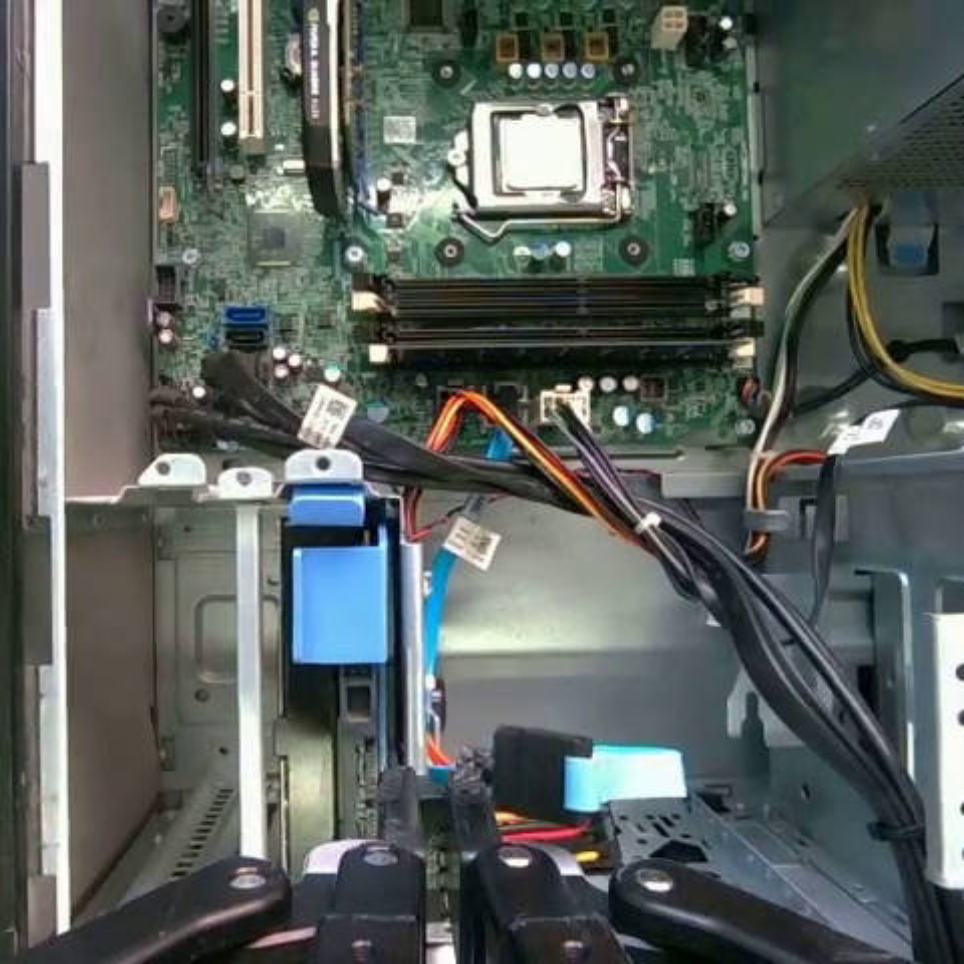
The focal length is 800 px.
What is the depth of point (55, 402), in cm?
17.0
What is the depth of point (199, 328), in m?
0.32
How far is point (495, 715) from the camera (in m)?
0.34
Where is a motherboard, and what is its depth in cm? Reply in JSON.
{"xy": [426, 199], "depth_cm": 32.4}
